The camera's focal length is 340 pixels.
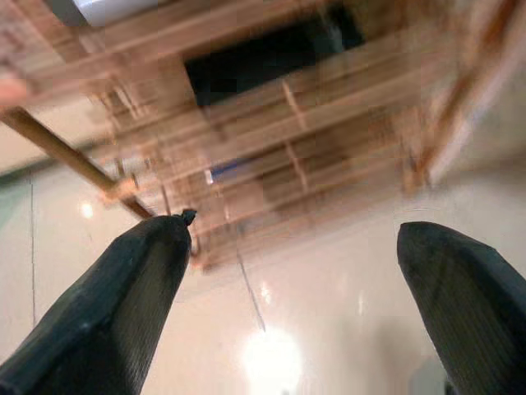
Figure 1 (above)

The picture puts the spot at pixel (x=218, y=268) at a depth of 85.2 cm.
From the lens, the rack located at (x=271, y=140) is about 46.2 cm away.
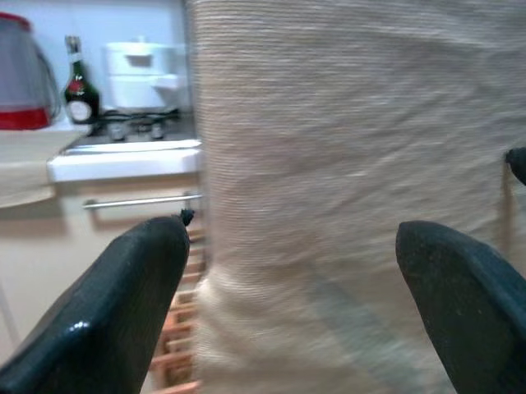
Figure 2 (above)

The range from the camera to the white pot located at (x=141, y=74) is 84.0 cm.
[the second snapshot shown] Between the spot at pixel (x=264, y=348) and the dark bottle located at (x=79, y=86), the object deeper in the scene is the dark bottle located at (x=79, y=86).
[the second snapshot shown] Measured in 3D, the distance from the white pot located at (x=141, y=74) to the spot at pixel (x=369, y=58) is 81.7 cm.
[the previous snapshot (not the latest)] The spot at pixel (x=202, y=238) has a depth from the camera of 85.6 cm.
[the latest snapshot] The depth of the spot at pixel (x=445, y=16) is 14.3 cm.
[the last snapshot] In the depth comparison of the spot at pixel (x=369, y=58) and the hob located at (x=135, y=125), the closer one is the spot at pixel (x=369, y=58).
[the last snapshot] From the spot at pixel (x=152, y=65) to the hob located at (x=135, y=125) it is 17.0 cm.
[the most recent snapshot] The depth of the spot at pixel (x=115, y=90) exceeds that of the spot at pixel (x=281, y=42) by 71.9 cm.
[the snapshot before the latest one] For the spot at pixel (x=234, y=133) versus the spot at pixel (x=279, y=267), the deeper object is the spot at pixel (x=279, y=267).
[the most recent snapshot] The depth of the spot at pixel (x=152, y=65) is 84.0 cm.
